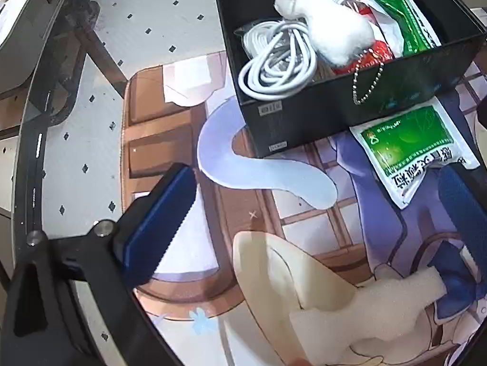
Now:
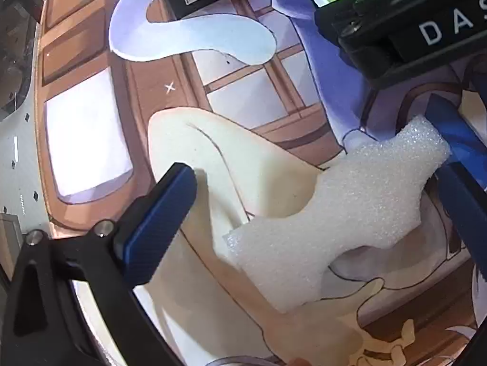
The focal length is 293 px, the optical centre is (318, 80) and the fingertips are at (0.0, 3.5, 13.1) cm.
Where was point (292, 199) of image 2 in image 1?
[334, 302]
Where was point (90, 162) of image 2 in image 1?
[180, 253]
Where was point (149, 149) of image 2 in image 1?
[234, 257]
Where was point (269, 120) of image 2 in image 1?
[326, 251]
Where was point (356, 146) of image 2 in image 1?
[383, 275]
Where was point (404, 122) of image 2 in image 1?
[418, 261]
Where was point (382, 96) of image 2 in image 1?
[408, 240]
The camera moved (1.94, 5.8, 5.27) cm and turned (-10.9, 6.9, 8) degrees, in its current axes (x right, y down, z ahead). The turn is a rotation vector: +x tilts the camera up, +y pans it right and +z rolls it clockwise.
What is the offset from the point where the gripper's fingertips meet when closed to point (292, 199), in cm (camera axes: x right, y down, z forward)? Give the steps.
Same point in image 1: (334, 302)
Lens distortion: too large to triangulate
Estimated depth: about 11.7 cm
Right of the camera: about -1.1 cm
Down from the camera: about 5.1 cm
Offset = (right, down, depth) - fingertips = (-1.1, 5.1, 11.7) - (0.0, 3.5, 13.1) = (-1.1, 1.6, -1.4) cm
Between the fingers? maybe
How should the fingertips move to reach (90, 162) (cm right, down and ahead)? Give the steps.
Same point in image 1: (180, 253)
Lens distortion: too large to triangulate
Estimated depth: about 11.2 cm
Right of the camera: about -11.7 cm
Down from the camera: about 4.2 cm
Offset = (right, down, depth) - fingertips = (-11.7, 4.2, 11.2) - (0.0, 3.5, 13.1) = (-11.7, 0.7, -1.9) cm
Between the fingers? no
